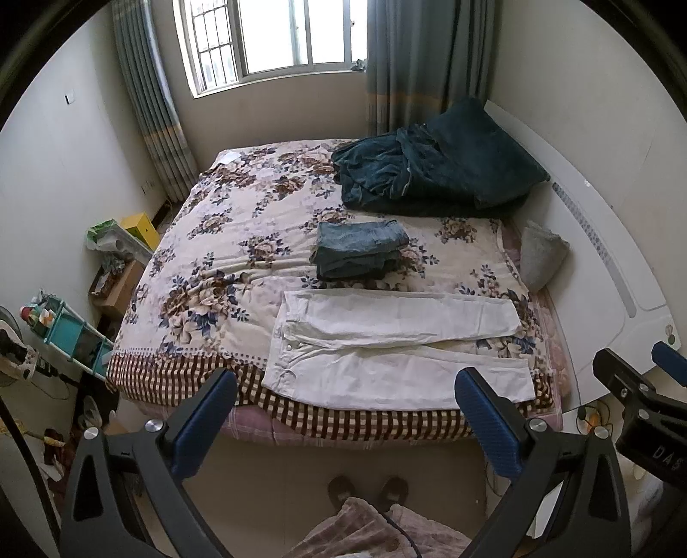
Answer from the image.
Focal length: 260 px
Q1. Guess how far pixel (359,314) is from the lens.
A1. 20.2 inches

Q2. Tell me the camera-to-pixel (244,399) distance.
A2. 16.8 inches

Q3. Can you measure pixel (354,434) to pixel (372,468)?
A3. 13.5 inches

